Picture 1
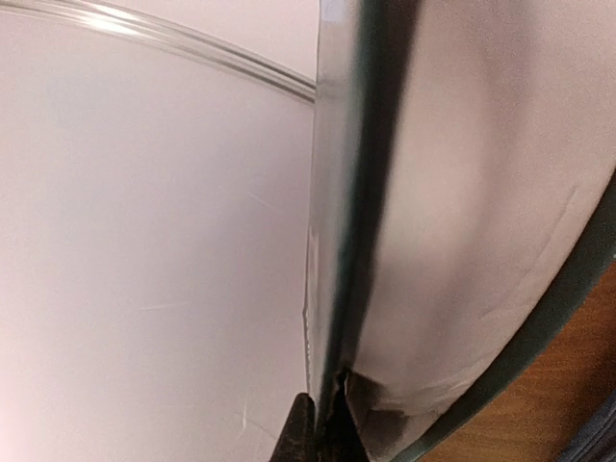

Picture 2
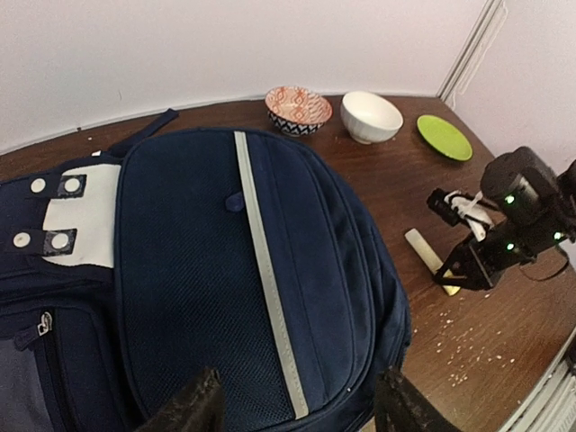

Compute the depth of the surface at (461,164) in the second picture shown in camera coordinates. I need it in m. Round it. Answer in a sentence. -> The camera is 0.61 m from the surface at (461,164) in the second picture shown.
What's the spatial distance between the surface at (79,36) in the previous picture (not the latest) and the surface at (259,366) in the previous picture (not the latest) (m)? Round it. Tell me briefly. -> Straight line: 0.49 m.
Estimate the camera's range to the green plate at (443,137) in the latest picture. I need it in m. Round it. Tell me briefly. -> Looks like 0.64 m.
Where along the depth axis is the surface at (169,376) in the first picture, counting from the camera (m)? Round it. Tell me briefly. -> About 0.29 m.
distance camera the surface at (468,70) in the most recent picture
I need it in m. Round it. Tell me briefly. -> About 0.73 m from the camera.
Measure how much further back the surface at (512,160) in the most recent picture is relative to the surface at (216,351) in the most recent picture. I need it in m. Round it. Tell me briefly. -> About 0.08 m further away.
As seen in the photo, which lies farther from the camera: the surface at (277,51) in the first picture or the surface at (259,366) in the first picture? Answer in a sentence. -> The farther one is the surface at (277,51) in the first picture.
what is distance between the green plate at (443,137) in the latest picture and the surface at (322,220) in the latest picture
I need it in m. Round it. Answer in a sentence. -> That's roughly 0.57 m.
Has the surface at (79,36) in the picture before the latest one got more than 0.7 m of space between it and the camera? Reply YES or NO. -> NO
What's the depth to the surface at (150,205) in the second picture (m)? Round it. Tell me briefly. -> Maybe 0.20 m.
